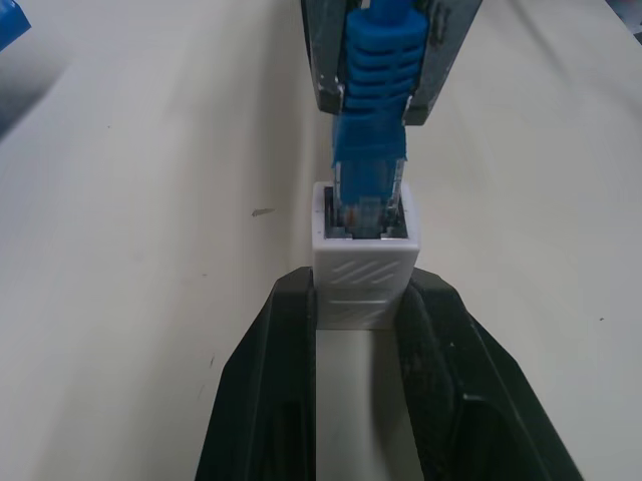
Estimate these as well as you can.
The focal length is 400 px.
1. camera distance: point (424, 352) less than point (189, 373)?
Yes.
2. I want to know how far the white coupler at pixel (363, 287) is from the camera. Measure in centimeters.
8.3 centimeters.
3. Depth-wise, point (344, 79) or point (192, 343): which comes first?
Point (344, 79).
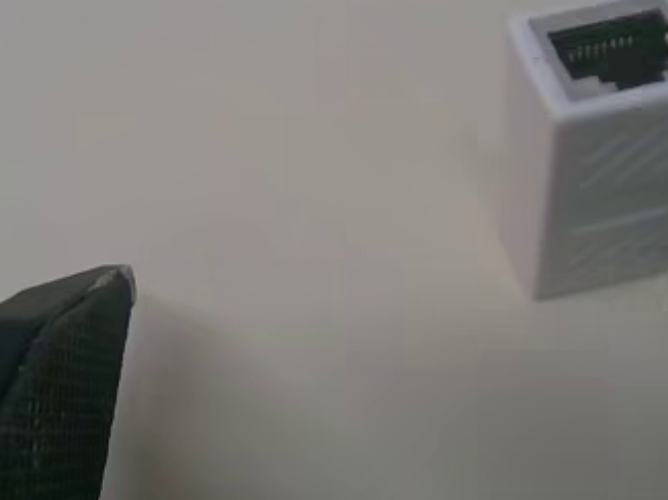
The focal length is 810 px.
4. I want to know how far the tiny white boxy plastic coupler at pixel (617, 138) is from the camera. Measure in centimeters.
8.5 centimeters.
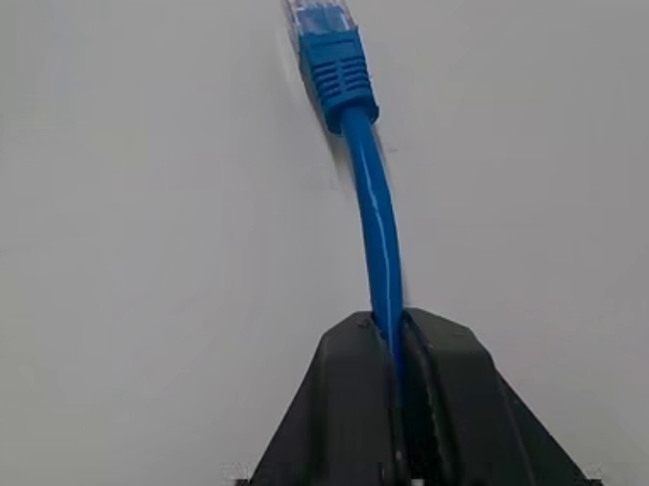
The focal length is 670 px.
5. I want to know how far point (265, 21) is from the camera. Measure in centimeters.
15.0 centimeters.
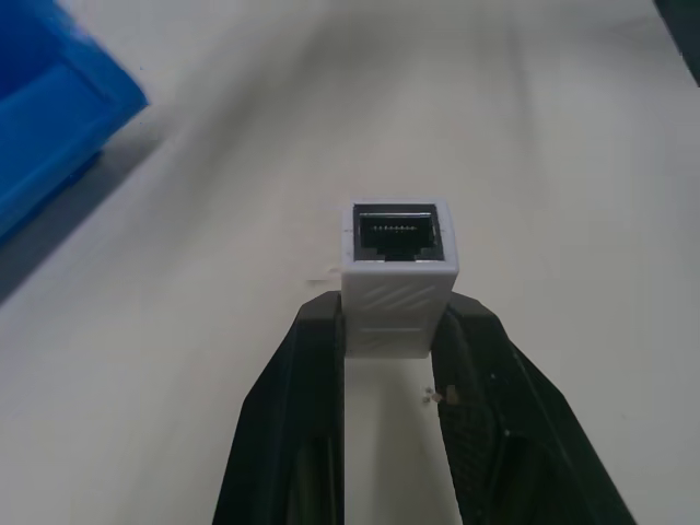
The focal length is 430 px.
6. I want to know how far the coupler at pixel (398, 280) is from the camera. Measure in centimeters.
7.7 centimeters.
